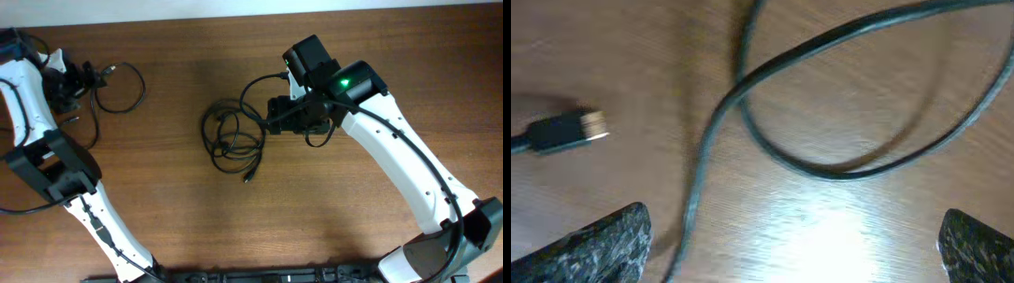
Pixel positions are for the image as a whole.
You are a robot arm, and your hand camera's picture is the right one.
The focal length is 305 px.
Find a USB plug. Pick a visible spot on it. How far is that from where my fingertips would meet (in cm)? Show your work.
Where the fingertips would meet: pixel (799, 222), depth ≈ 9.5 cm
USB plug: pixel (570, 130), depth ≈ 14.0 cm
Forward = object depth - fingertip depth = 14.0 - 9.5 = 4.5 cm
Right of the fingertips ≈ -10.7 cm
Down from the fingertips ≈ -2.7 cm
Total distance = √(forward² + right² + down²) = √(4.5² + (-10.7)² + (-2.7)²) = 11.9 cm
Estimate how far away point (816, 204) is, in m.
0.206
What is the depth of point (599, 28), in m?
0.137
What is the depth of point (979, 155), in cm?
24.2
